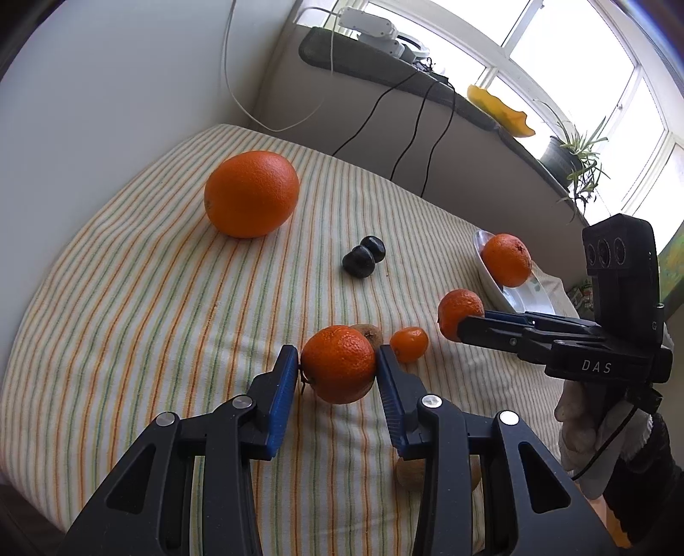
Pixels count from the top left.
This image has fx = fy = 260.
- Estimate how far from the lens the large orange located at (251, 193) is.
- 15.8 centimetres
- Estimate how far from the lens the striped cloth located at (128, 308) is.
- 11.7 centimetres
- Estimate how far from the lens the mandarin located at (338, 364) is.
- 11.2 centimetres
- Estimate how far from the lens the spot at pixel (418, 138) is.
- 44.9 centimetres
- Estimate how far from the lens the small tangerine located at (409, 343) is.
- 16.5 centimetres
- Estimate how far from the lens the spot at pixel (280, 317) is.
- 15.8 centimetres
